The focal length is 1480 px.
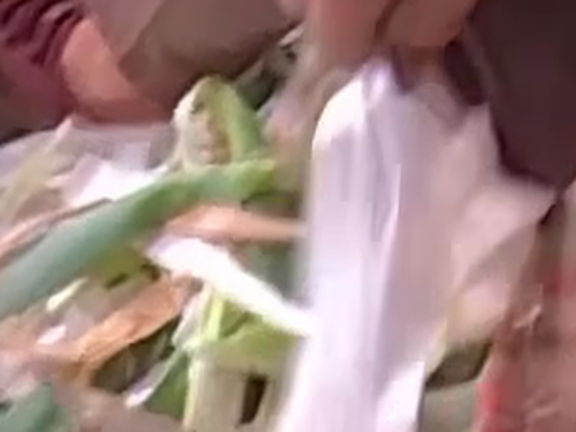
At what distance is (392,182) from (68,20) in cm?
36.4

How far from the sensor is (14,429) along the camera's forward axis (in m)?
0.649

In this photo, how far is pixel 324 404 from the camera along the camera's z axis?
0.457 metres

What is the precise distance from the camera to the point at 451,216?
464mm

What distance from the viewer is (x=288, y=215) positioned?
62.1cm

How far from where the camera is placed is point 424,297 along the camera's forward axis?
45.9 centimetres

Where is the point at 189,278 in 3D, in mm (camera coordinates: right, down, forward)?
(-41, 26, 627)

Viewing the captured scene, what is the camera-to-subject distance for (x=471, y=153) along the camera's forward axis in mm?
506

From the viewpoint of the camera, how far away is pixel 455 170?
505mm

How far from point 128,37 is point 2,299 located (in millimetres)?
140

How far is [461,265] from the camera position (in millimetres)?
464

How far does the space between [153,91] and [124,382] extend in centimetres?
18.1

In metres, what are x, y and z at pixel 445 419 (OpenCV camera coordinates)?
(0.065, 0.083, 0.609)

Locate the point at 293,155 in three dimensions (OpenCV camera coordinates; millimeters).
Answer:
(2, -26, 625)

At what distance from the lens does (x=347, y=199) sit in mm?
454
